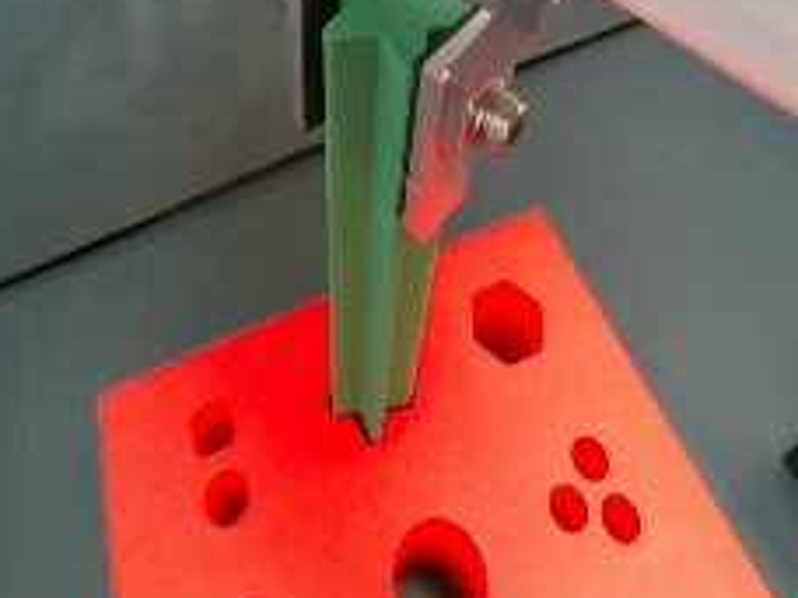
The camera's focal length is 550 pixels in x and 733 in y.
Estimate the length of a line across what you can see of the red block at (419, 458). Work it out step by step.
Actual span: about 24.7 cm
Edges: (103, 458), (687, 458)
Span in the image = 687 - 103 = 584 px
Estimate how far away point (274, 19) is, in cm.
35.9
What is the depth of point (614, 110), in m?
0.40
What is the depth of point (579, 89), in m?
0.41
